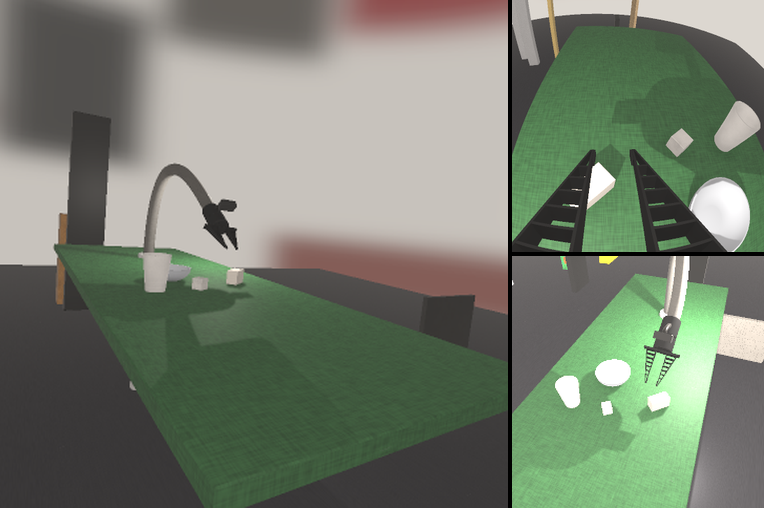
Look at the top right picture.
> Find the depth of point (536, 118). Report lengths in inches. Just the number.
11.2
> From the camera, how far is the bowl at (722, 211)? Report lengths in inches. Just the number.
9.2
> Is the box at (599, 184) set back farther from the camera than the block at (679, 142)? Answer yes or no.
No.
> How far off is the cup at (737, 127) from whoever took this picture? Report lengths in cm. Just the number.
26.2
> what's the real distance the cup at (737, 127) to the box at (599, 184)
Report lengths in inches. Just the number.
10.7
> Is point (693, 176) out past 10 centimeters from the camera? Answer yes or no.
Yes.
